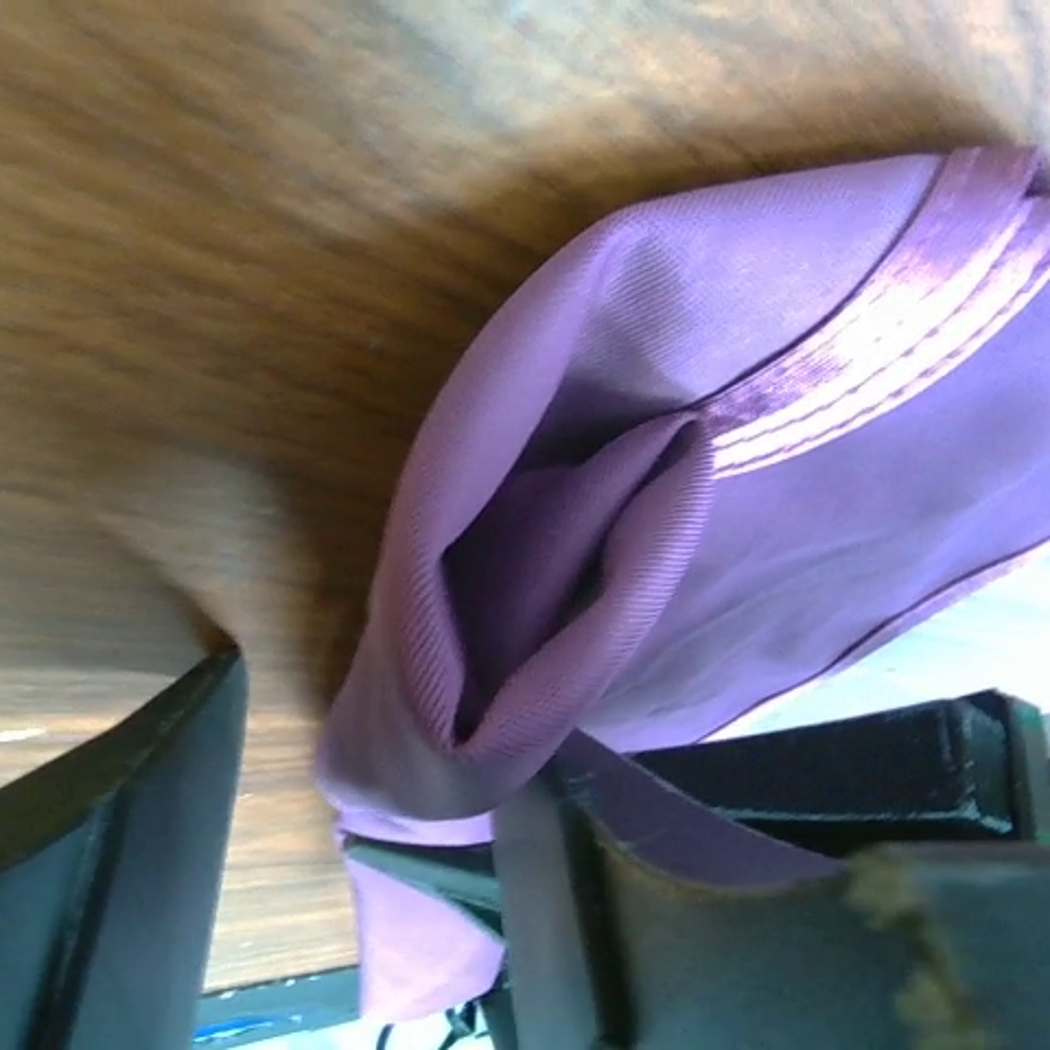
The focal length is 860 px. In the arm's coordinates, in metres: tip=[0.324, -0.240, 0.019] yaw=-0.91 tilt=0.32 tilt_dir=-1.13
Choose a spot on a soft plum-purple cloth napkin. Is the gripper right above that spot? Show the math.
Soft plum-purple cloth napkin: pixel (779, 410)
Going straight down, the gripper lands at: (348, 634)
Error right in the picture ≈ 0.059 m
Error up in the picture ≈ 0.052 m
Picture right, in the arm's axes = (cos(yaw), sin(yaw)) = (cos(-0.91), sin(-0.91)) = (0.614, -0.790)
Picture up, in the arm's axes = (-sin(yaw), cos(yaw)) = (0.790, 0.614)
Move = error right * picture right + error up * picture up = 0.059 * (0.614, -0.790) + 0.052 * (0.790, 0.614) = (0.077, -0.015) m
Goal = tip + move = (0.324, -0.240) + (0.077, -0.015) = (0.401, -0.255) m
Distance to move = sqrt(0.077^2 + (-0.015)^2) = 0.078 m
Lined up (within 0.02 m)? 0.078 >= 0.02, so no
